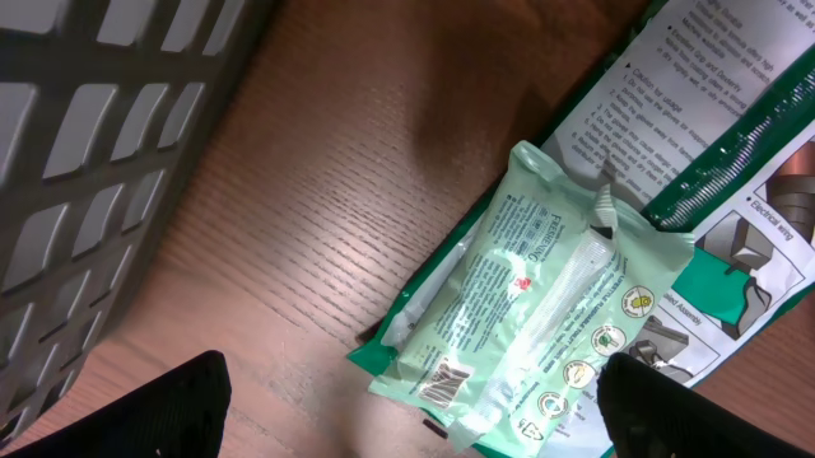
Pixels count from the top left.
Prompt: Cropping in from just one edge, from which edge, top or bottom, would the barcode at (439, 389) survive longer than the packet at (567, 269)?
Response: top

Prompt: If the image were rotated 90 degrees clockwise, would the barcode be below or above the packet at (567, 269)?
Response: above

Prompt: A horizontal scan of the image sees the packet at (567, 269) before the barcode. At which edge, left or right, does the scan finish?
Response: left

